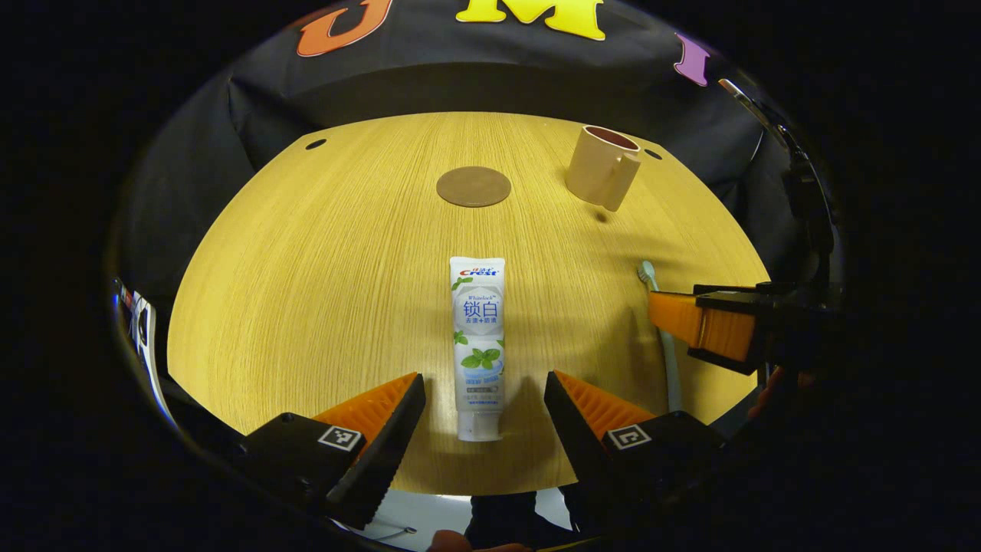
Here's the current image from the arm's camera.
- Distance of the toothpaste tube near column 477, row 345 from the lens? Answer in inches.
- 5.5in
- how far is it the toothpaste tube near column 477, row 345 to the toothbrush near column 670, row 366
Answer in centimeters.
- 16.3cm
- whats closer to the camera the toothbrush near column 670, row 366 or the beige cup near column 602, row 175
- The toothbrush
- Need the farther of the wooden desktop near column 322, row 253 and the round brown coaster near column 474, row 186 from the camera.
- The round brown coaster
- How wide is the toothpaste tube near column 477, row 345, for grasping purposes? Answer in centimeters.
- 3.0cm
